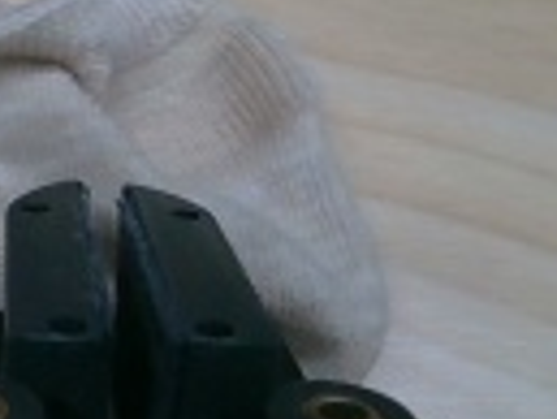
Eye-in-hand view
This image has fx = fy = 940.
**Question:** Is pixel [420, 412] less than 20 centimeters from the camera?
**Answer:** yes

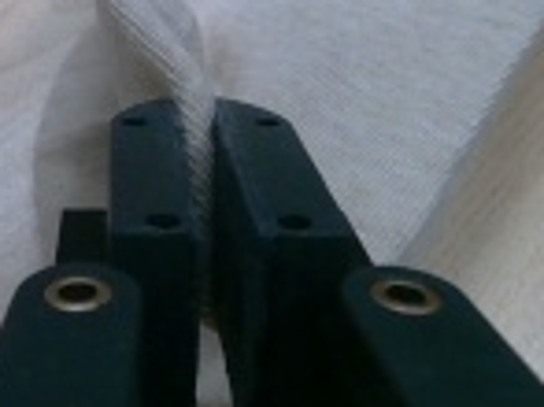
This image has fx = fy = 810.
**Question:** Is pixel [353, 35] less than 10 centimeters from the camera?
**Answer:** no

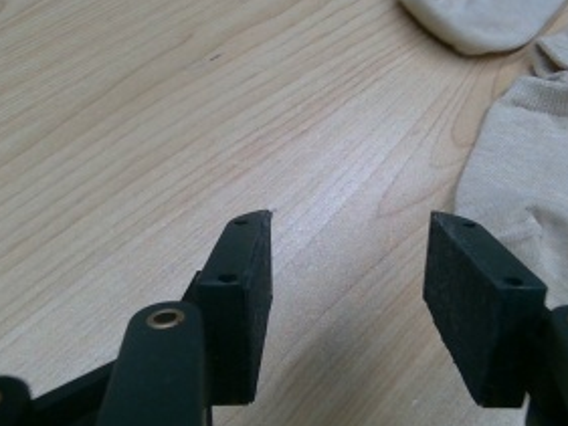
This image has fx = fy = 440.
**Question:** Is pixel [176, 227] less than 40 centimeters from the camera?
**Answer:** yes

